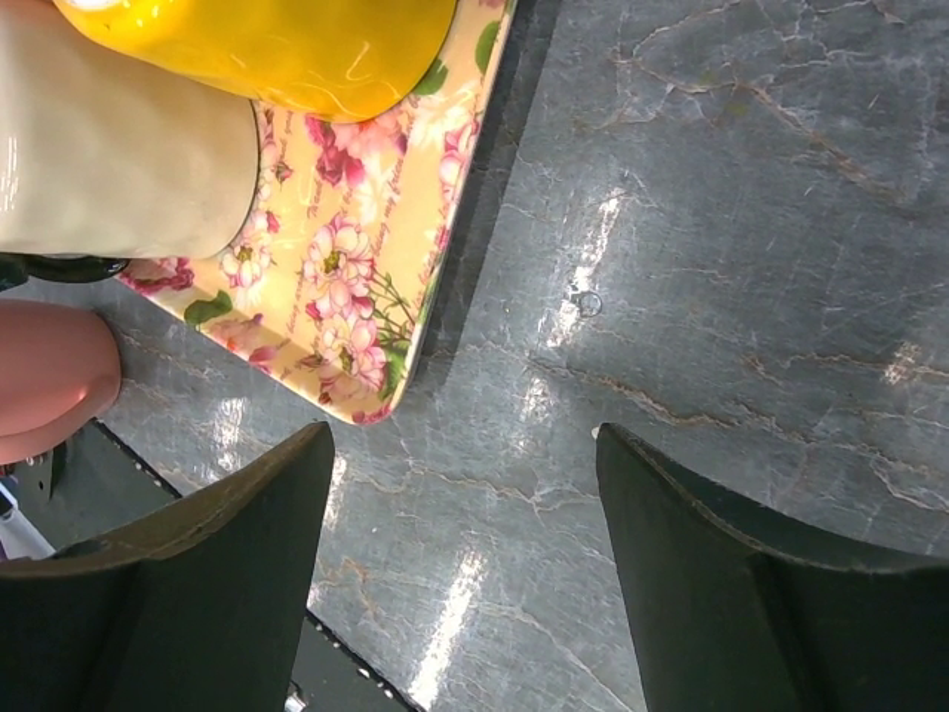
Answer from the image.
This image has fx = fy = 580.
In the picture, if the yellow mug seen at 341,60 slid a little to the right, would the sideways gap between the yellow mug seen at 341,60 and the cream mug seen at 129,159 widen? yes
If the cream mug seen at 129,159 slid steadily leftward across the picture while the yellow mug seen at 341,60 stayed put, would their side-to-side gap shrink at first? no
